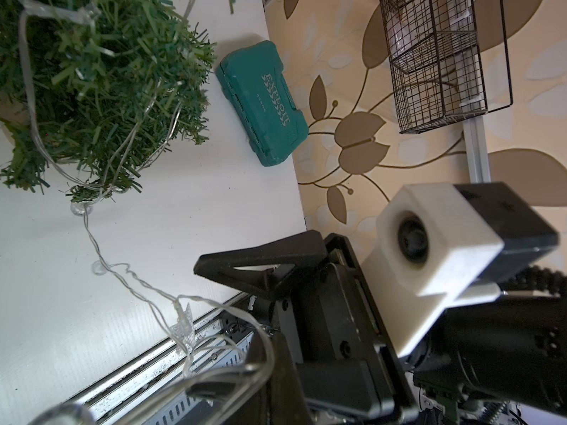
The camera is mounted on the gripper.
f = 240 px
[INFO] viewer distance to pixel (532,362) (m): 0.142
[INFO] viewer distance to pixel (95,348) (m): 0.318
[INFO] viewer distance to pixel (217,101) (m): 0.512
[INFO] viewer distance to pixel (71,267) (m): 0.305
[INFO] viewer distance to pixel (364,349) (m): 0.116
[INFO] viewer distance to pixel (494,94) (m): 0.468
